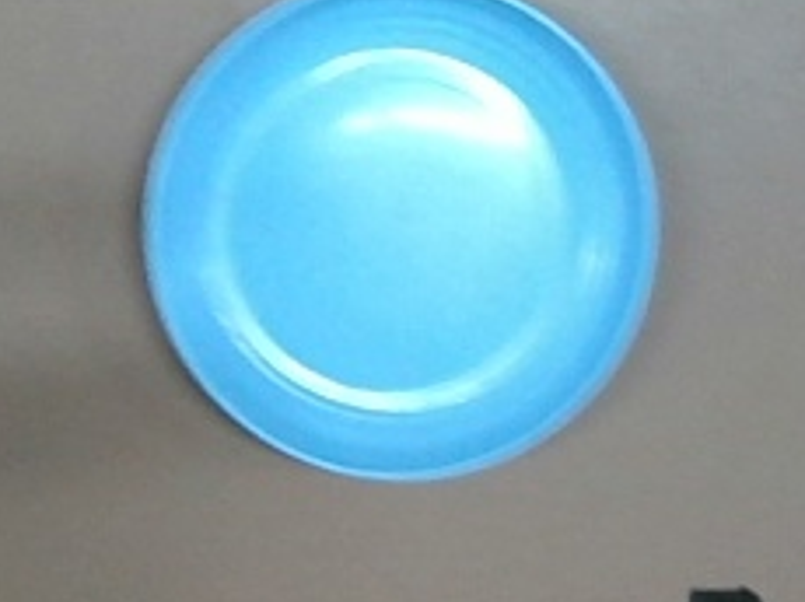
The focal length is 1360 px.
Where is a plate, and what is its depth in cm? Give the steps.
Pixel: (397, 187)
Opposite edges: (145, 225), (656, 225)
Apparent size = 656 - 145 = 511 px
Physical size ≈ 19.9 cm
Depth = focal length * physical size / apparent size = 1360 * 19.9 / 511 = 53.0 cm
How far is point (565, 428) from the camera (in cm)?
55.3
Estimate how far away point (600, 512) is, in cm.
55.5
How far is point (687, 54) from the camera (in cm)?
55.3
